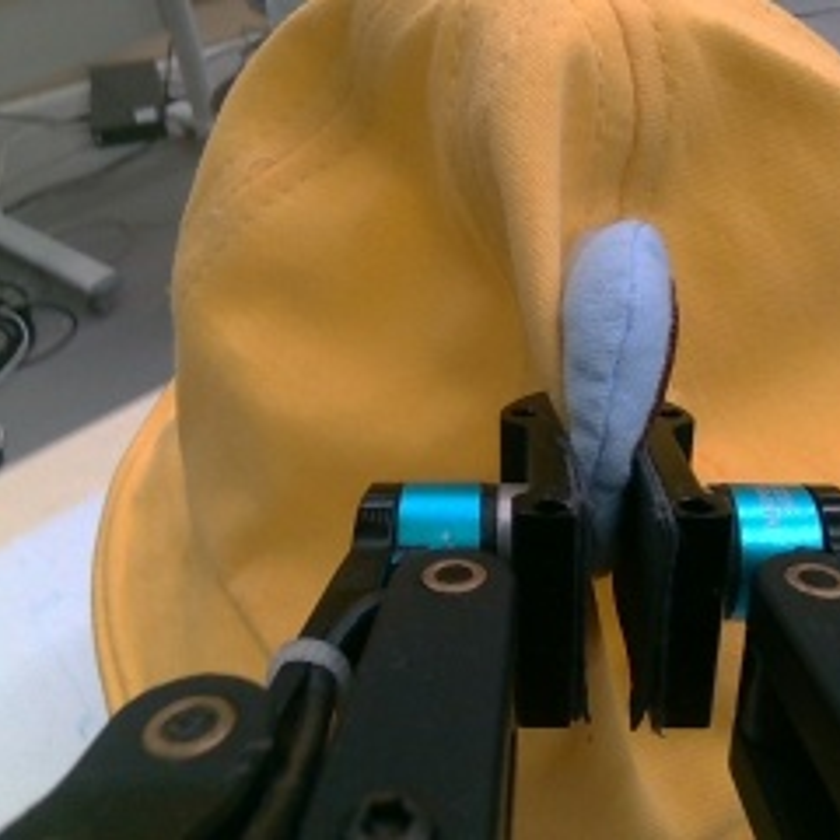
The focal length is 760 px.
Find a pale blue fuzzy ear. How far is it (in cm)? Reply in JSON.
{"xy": [621, 288], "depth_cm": 10.1}
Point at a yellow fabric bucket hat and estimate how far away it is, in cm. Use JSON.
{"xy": [659, 120], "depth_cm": 13.3}
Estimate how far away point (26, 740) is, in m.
0.308
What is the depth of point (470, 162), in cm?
13.0
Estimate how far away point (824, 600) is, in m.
0.068
